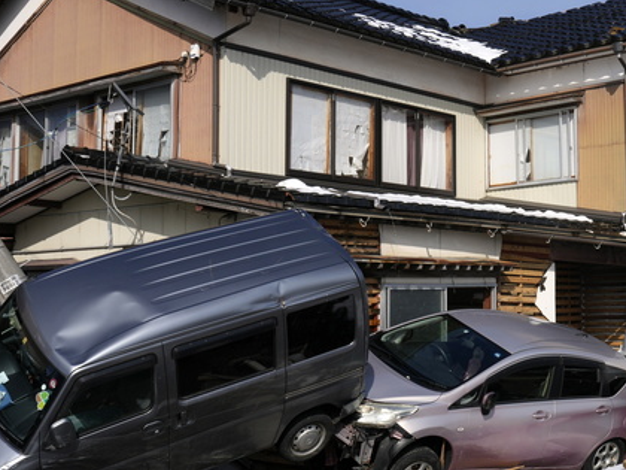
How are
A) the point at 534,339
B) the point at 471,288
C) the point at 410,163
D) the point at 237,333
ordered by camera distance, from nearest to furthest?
the point at 237,333 → the point at 534,339 → the point at 471,288 → the point at 410,163

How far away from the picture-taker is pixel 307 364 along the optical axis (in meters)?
8.38

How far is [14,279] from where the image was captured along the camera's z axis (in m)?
10.1

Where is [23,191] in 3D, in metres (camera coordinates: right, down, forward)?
(-3.75, -0.57, 12.62)

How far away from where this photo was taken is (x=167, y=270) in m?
8.43

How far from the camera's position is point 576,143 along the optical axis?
16.3 meters

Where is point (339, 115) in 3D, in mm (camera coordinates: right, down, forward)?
(424, -1890, 14635)

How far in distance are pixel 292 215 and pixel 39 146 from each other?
8.48 m

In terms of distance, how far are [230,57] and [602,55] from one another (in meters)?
6.80

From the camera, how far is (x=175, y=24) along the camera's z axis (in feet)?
45.4

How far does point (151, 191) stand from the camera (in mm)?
11088

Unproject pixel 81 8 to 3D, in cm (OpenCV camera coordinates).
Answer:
(-374, -370, 1562)

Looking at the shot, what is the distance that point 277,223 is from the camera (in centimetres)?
931

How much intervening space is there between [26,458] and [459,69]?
11653mm

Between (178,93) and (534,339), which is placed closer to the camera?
(534,339)

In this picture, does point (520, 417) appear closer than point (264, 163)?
Yes

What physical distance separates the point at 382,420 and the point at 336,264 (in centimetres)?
153

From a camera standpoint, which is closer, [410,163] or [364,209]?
[364,209]

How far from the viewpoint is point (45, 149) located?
53.8ft

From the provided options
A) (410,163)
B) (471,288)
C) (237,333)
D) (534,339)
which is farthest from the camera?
(410,163)

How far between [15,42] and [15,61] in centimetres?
34

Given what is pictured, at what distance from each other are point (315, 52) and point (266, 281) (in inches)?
267

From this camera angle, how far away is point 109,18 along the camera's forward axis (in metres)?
15.1
